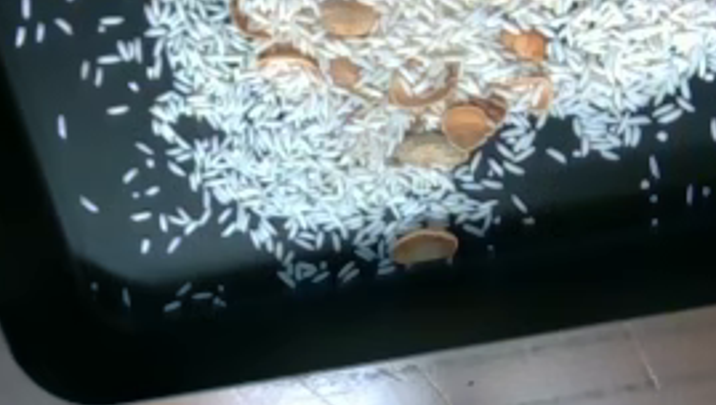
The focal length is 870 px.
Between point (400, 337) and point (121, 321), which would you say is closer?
point (400, 337)

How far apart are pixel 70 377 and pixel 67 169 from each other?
66 millimetres

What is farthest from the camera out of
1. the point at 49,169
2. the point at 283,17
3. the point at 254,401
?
the point at 254,401

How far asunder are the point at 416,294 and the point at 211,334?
6.7 centimetres

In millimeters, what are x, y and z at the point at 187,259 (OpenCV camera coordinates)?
(-56, 19, 279)

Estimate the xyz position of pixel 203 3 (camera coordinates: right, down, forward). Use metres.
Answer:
(-0.045, -0.057, 0.254)

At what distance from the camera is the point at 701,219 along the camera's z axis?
0.264m

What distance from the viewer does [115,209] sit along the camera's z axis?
0.904 ft

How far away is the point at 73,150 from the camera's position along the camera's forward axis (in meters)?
0.271

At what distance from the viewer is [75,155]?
0.889 ft

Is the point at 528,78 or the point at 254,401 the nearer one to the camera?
the point at 528,78

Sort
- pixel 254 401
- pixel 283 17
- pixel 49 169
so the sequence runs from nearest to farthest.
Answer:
pixel 283 17, pixel 49 169, pixel 254 401

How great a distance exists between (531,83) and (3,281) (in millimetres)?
165

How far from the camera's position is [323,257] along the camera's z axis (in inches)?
10.83

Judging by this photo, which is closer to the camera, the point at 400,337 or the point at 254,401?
the point at 400,337

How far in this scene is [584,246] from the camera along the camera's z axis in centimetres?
26.8

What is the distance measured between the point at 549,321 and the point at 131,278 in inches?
5.30

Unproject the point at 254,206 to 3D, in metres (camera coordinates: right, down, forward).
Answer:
(-0.033, 0.002, 0.272)

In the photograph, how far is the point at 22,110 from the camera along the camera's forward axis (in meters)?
0.267

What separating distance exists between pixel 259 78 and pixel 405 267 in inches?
2.91

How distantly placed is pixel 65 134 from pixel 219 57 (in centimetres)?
5.6

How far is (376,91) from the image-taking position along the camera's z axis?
0.842ft

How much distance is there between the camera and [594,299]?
0.248 metres
